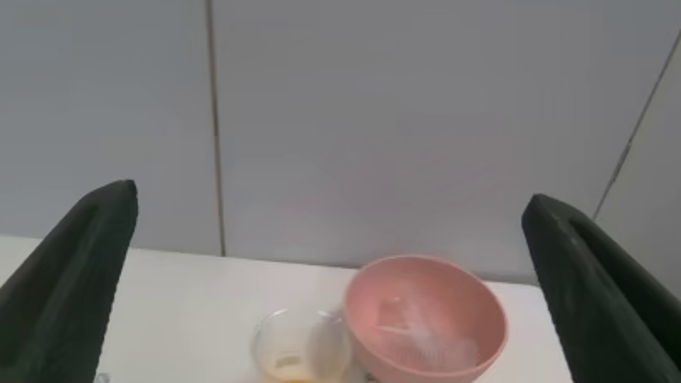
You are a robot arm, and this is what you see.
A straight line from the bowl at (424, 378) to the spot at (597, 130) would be 0.29 m long.
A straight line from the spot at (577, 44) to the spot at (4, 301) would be 0.51 m long.
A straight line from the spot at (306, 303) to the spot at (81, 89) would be 0.32 m long.
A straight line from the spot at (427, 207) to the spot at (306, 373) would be 0.22 m long.
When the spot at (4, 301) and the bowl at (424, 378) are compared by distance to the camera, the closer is the spot at (4, 301).
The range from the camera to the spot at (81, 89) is 0.53 m.
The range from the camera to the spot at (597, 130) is 0.54 m.
